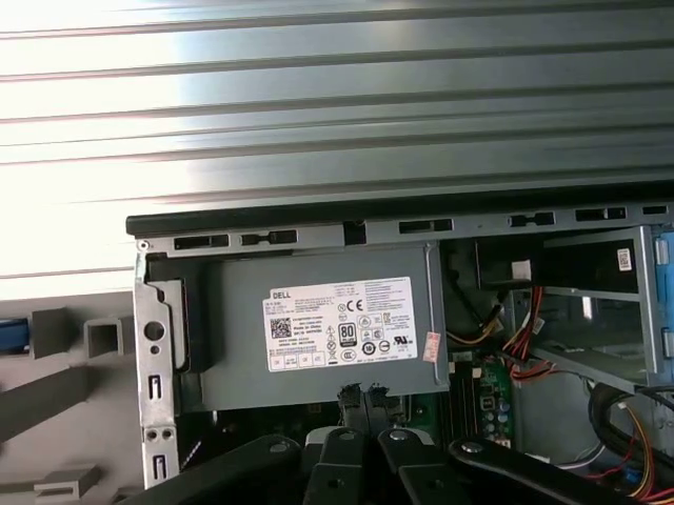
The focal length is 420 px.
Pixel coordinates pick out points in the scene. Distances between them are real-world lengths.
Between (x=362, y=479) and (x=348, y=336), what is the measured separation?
12.2 cm

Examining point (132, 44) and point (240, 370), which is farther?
point (132, 44)

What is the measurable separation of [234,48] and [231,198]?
5.38 inches

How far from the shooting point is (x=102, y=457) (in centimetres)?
35.4

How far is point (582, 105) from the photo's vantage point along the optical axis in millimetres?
384

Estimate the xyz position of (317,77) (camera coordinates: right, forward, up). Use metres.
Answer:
(-0.018, 0.377, 0.164)

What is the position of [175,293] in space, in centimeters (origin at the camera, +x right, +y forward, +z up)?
(-7.8, 20.0, -1.7)

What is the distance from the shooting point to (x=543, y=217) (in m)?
0.211

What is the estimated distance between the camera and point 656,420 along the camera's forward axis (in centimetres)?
36.7

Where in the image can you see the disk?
[12, 335]

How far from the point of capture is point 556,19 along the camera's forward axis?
15.19 inches

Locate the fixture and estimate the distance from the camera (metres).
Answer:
(106, 337), 0.336 metres

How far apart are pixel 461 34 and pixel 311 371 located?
0.340m

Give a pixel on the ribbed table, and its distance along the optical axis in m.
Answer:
(317, 105), 0.376 m

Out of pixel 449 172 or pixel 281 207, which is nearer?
pixel 281 207

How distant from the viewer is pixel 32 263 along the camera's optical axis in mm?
365

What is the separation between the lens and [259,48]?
1.233 ft

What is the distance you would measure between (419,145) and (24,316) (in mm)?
357

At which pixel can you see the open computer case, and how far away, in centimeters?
(317, 223), 20.6 centimeters

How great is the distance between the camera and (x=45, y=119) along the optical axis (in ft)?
1.211

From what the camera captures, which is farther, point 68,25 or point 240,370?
point 68,25
